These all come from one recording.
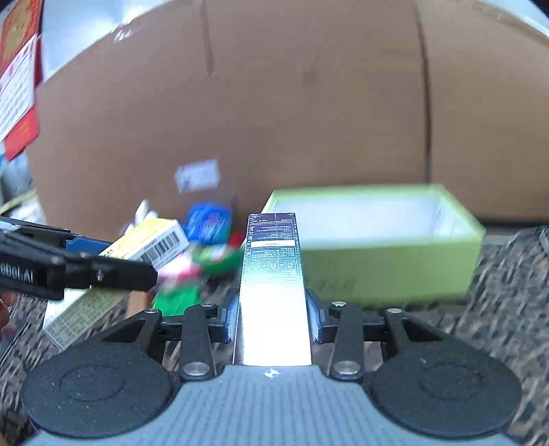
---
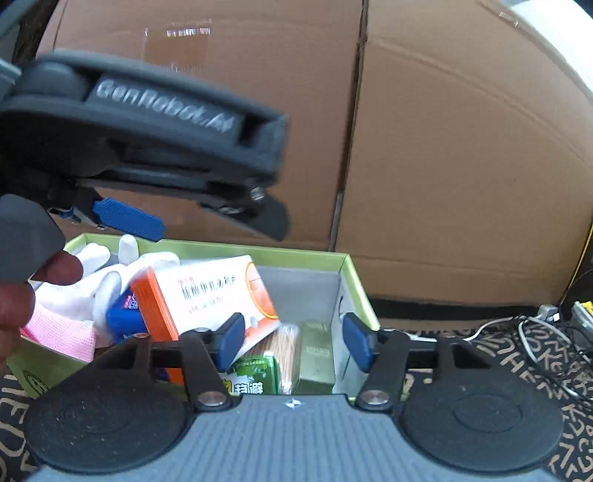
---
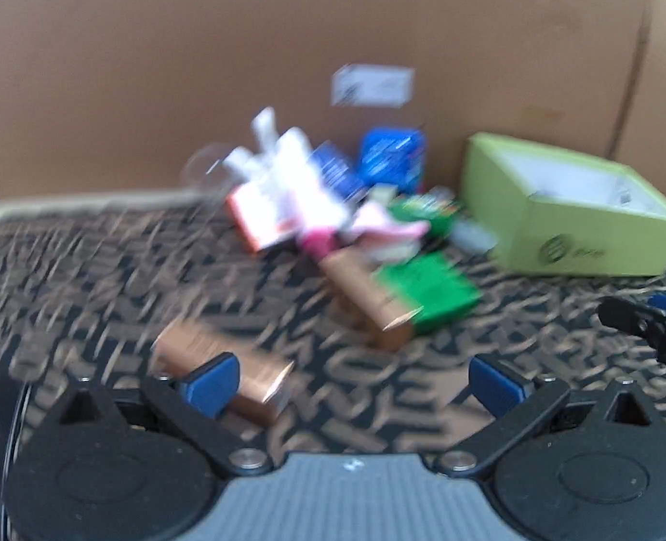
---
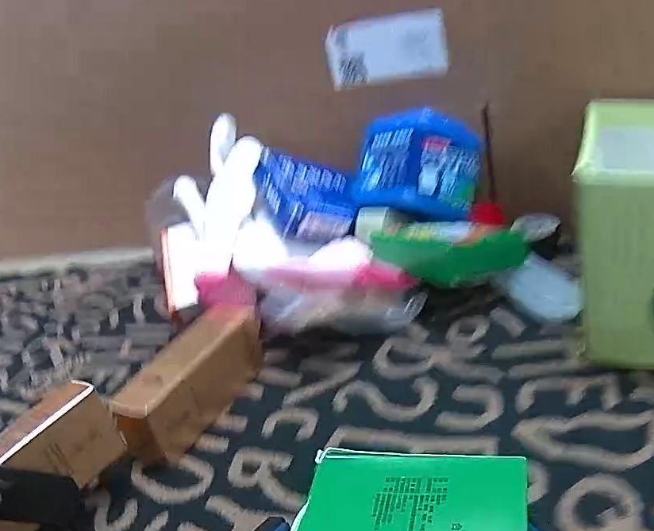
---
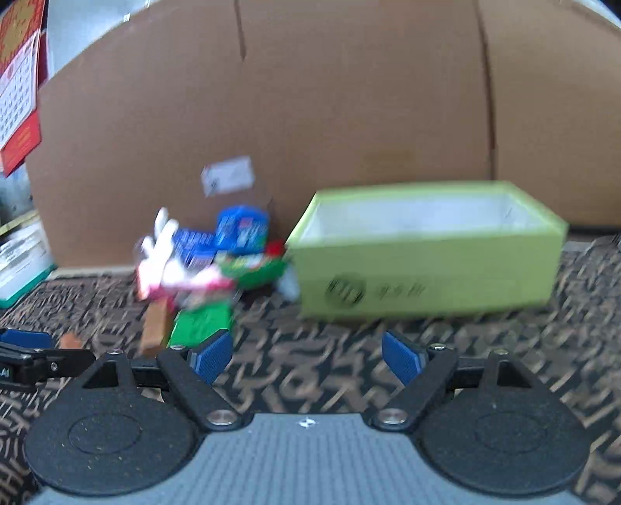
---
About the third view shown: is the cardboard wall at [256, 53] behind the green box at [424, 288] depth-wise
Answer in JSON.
{"result": true}
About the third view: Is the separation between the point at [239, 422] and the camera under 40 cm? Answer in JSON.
{"result": true}
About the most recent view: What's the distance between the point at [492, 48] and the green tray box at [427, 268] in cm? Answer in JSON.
{"result_cm": 34.0}
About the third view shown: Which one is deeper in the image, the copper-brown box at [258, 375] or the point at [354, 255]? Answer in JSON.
{"result": "point at [354, 255]"}
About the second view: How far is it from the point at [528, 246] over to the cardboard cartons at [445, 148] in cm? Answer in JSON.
{"result_cm": 22.6}
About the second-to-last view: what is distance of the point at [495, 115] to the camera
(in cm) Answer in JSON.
{"result_cm": 37.1}
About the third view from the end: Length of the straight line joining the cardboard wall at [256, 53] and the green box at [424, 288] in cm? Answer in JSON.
{"result_cm": 29.6}
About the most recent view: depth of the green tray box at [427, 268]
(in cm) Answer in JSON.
{"result_cm": 23.7}
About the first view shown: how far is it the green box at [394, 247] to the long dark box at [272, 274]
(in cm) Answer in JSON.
{"result_cm": 15.5}
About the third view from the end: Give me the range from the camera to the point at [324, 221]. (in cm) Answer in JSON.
{"result_cm": 28.3}
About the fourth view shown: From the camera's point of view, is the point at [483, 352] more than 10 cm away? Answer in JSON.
{"result": true}
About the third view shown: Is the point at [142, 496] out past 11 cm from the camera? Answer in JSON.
{"result": false}
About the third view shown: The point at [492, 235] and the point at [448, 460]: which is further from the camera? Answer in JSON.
{"result": "point at [492, 235]"}
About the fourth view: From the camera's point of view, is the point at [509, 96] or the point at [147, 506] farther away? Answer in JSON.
{"result": "point at [509, 96]"}
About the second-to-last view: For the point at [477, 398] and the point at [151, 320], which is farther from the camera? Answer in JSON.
{"result": "point at [151, 320]"}
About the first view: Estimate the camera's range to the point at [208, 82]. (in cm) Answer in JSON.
{"result_cm": 34.1}
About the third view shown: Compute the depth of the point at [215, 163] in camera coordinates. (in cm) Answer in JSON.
{"result_cm": 38.3}
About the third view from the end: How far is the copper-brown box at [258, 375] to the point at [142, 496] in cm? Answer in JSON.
{"result_cm": 14.2}
